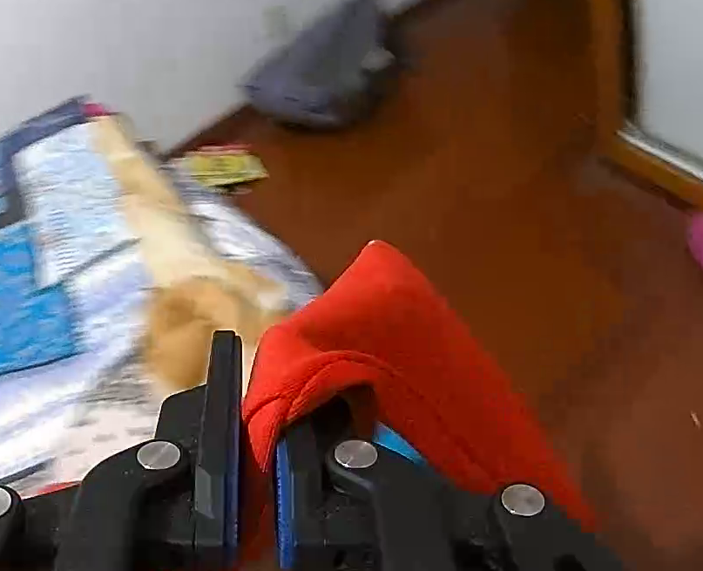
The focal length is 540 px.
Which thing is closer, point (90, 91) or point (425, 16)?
point (90, 91)

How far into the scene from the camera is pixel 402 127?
136.9cm

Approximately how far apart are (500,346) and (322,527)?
875 mm

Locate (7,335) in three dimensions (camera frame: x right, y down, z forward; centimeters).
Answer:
(-34.0, 6.0, 45.9)

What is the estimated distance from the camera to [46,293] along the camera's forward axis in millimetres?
495

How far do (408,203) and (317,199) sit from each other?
9.12 inches

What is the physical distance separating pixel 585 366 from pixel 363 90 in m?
0.919

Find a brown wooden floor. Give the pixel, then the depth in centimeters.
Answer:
[566,268], 96.0 centimeters

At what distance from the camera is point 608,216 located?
1.000 meters

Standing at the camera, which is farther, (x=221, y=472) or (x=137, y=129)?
(x=137, y=129)

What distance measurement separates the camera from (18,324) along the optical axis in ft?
1.536

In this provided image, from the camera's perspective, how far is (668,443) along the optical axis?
0.705 meters

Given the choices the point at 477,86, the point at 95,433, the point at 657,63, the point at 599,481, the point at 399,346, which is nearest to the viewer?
the point at 399,346

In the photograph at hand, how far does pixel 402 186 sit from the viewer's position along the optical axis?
4.004ft

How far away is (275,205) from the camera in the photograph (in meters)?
1.302

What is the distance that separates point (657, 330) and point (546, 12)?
122.8cm

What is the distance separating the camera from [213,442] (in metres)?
0.086

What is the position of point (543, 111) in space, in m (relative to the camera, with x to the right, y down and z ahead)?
(0.505, -0.421, 1.261)
